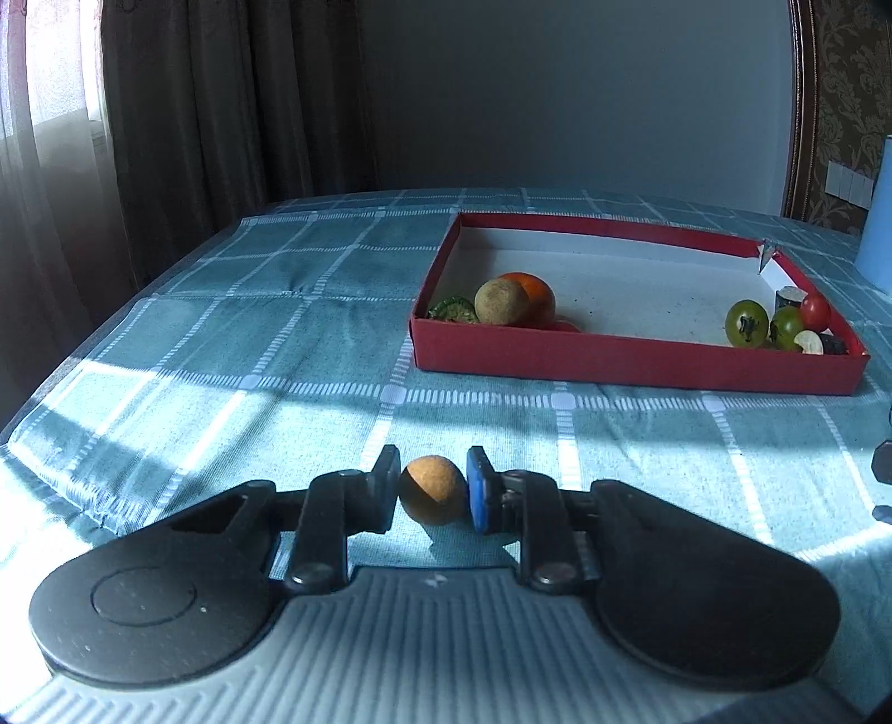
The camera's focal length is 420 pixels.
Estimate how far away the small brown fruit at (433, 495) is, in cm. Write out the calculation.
Actual span ≈ 2.3 cm
Endpoints: (433, 455), (433, 526)
Span in pixels = 526 - 455 = 71 px
Distance from the camera = focal length · actual span / span in pixels = 420 · 2.3 / 71 = 13.6 cm
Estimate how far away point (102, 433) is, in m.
0.195
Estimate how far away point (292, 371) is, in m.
0.239
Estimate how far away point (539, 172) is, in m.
1.079
